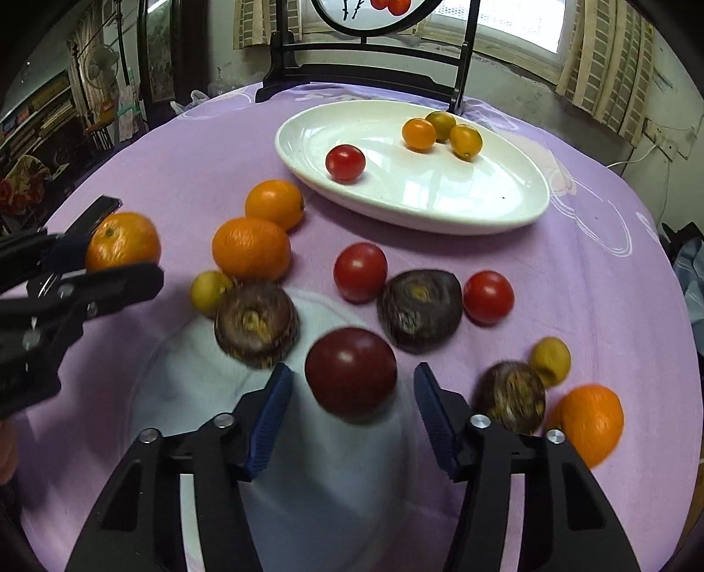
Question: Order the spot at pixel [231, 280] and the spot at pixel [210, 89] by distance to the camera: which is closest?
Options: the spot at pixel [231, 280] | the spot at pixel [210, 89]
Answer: the spot at pixel [231, 280]

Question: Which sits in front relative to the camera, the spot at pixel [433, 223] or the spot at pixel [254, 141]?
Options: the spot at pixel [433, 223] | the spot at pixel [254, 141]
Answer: the spot at pixel [433, 223]

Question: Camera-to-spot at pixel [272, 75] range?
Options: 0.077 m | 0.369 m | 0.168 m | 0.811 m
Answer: 0.369 m

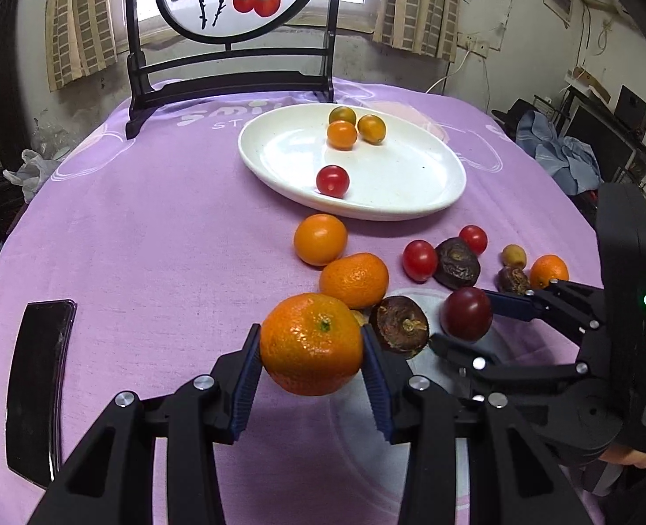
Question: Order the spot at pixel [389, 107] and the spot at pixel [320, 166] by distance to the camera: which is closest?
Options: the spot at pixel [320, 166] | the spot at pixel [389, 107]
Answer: the spot at pixel [320, 166]

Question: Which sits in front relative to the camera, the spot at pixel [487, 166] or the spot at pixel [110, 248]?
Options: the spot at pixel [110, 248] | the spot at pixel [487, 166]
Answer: the spot at pixel [110, 248]

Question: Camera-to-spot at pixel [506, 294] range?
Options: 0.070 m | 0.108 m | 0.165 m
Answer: 0.165 m

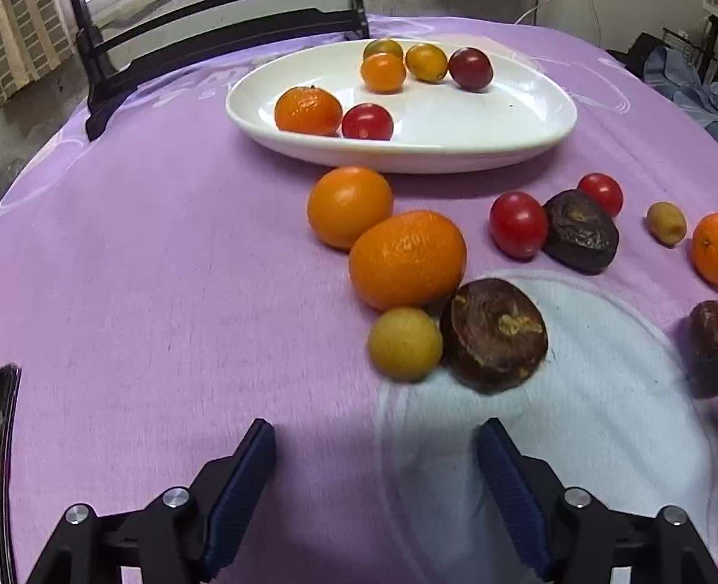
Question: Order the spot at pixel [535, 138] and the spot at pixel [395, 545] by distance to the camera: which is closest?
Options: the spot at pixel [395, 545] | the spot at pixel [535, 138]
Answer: the spot at pixel [395, 545]

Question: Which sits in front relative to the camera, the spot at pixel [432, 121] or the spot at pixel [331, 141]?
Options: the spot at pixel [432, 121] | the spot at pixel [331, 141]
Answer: the spot at pixel [331, 141]

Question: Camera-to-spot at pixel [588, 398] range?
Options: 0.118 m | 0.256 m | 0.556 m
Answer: 0.118 m

